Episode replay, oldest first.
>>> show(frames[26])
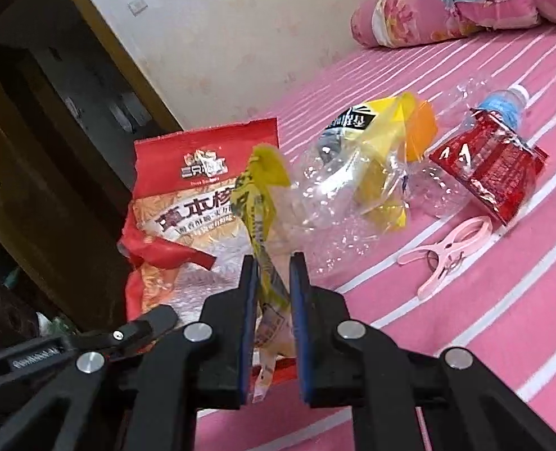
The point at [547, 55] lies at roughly 41 cm from the camera.
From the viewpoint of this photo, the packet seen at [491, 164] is 28 cm away.
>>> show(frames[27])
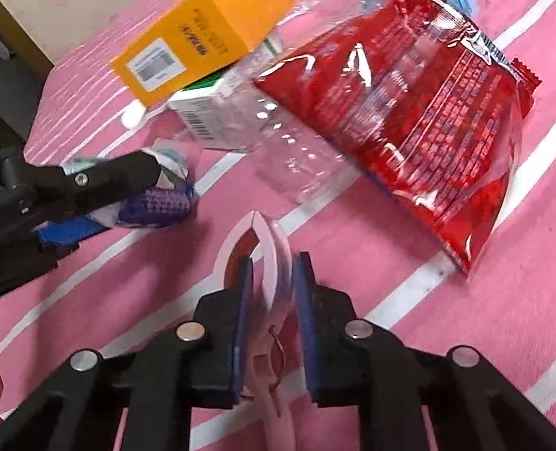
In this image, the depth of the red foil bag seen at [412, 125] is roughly 11 cm.
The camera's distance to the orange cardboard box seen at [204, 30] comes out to 15 cm.
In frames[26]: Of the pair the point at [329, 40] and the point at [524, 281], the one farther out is the point at [329, 40].
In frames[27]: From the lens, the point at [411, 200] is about 10 cm away.
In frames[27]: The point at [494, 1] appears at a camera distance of 18 cm.
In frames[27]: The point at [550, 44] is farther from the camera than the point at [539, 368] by 6 cm.
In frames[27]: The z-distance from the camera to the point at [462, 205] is 11 cm.
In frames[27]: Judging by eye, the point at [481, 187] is 11 cm from the camera.
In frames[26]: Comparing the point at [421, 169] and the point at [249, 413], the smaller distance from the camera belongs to the point at [249, 413].
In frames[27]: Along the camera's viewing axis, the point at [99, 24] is 116 cm out.
